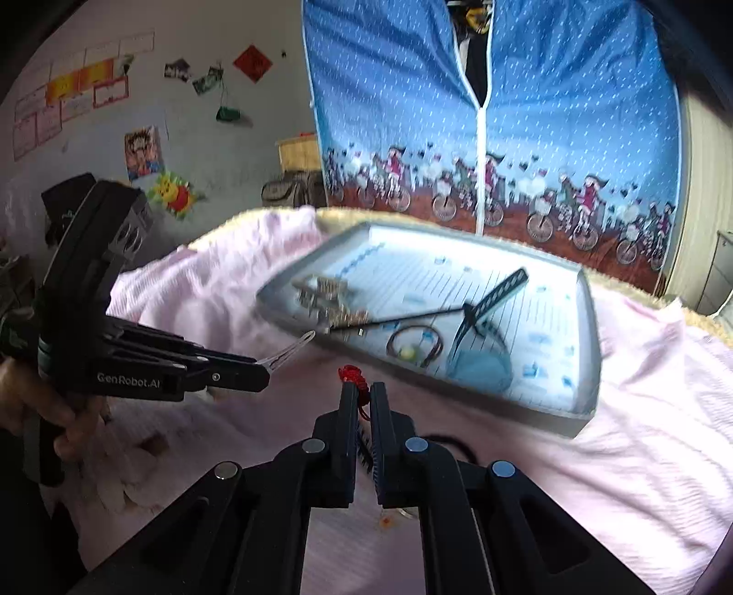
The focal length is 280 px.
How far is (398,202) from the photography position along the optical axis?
3.486 ft

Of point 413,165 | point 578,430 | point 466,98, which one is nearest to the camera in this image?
point 578,430

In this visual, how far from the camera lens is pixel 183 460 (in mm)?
144

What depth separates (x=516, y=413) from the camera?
173 millimetres

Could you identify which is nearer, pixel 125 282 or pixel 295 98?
pixel 125 282

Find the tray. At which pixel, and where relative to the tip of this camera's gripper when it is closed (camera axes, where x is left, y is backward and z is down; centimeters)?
(549, 419), offset (-13.1, -2.8, 3.4)

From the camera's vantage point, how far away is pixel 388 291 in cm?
32.8

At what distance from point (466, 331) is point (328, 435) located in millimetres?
136

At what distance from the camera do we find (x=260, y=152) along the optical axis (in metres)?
2.013

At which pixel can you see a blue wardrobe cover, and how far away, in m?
[504, 114], 0.639 m

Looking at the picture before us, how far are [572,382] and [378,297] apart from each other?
8.94 inches

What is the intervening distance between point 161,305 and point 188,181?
1.966m

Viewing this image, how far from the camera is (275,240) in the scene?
1.293ft

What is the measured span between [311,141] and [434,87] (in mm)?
825

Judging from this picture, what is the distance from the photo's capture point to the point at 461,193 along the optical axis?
892 millimetres

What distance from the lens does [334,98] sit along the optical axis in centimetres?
93.9

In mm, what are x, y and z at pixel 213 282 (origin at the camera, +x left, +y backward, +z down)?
(209, -354, -51)

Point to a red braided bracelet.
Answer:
[352, 373]

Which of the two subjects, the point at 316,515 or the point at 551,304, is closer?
the point at 316,515

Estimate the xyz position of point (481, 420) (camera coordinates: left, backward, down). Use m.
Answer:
(-0.088, -0.186, 0.075)
